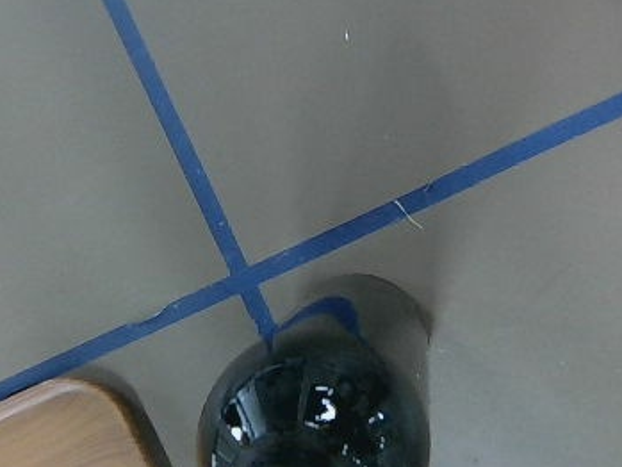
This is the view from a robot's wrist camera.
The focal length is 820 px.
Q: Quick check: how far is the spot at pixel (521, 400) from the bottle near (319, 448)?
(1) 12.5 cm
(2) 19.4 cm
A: (2)
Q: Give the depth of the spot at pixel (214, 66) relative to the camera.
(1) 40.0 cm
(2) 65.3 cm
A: (1)
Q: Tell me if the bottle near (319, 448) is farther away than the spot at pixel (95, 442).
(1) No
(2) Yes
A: (1)
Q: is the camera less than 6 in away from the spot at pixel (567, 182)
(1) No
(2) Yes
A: (1)
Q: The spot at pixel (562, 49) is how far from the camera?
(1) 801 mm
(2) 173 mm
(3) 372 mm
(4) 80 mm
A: (3)
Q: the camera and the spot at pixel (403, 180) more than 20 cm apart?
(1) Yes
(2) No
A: (1)
